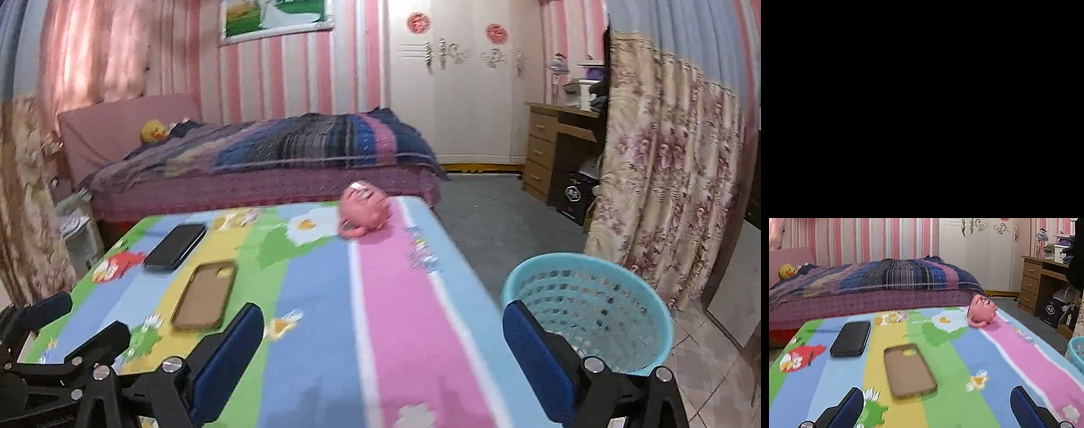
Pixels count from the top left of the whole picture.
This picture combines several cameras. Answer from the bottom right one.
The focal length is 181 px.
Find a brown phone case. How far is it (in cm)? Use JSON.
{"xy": [910, 370], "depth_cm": 32.5}
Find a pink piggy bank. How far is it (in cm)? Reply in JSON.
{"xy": [982, 311], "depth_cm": 48.9}
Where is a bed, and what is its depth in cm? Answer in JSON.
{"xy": [866, 290], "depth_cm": 112.6}
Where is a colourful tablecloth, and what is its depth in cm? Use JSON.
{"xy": [950, 415], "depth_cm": 24.0}
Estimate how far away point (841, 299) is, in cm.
111.2
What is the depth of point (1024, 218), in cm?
223.2
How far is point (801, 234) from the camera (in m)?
2.059
